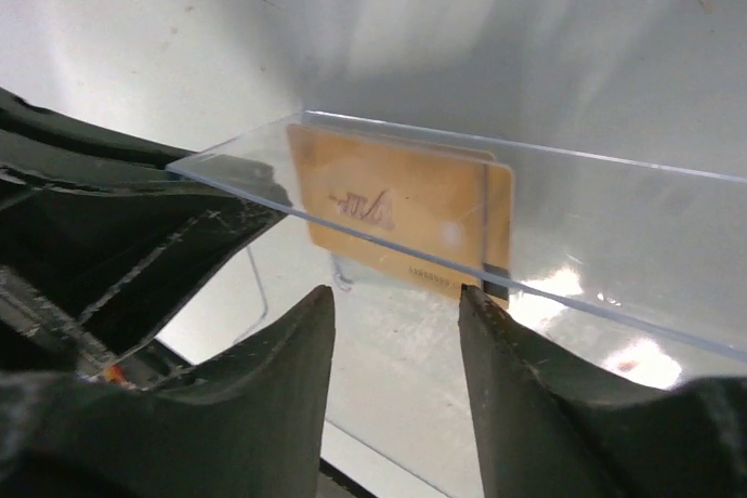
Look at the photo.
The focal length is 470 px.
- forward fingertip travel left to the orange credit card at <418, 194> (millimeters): 36
